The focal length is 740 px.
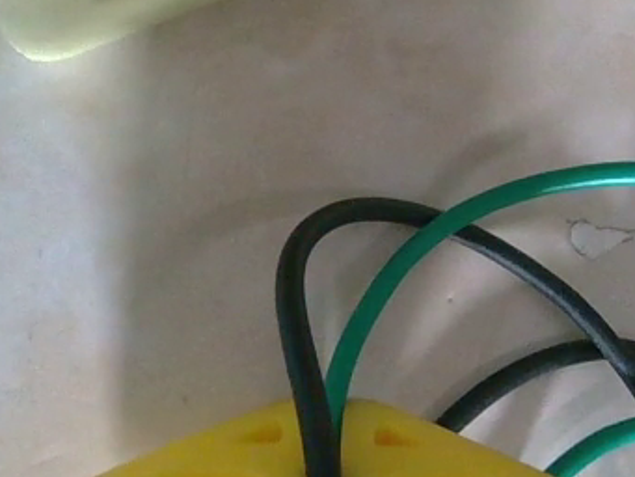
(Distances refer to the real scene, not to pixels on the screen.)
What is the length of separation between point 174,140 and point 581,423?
69 millimetres

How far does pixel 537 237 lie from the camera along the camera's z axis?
106mm

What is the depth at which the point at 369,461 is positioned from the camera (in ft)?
0.25

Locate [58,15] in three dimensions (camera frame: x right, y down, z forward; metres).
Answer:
(-0.027, -0.023, 0.075)

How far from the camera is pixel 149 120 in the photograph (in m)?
0.10

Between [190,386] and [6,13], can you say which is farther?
[190,386]

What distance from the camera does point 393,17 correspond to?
104mm

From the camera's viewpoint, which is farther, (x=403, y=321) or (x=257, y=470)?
(x=403, y=321)

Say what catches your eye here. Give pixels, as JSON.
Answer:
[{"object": "green cable", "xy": [632, 174]}, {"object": "black cable", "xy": [293, 295]}]

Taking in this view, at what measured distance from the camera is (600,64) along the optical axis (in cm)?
11.1

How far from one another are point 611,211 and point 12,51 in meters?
0.09

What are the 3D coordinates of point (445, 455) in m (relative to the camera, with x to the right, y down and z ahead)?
(0.013, 0.022, 0.077)

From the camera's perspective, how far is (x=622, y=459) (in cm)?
10.7

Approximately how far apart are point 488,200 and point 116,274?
5.1cm

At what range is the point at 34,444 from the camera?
90 mm

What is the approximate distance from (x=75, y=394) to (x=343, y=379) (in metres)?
0.03

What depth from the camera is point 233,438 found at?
81mm
